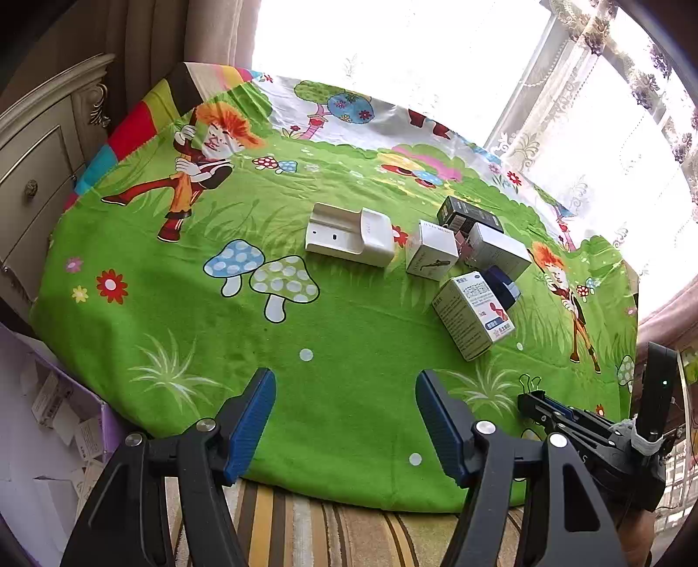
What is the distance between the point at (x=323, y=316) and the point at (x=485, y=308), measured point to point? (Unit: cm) ~13.8 centimeters
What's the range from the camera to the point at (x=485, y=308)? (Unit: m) ~0.208 meters
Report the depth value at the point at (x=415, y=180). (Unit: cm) ~38.7 centimeters
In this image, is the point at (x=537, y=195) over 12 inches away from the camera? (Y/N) Y
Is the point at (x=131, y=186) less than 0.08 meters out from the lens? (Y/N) N
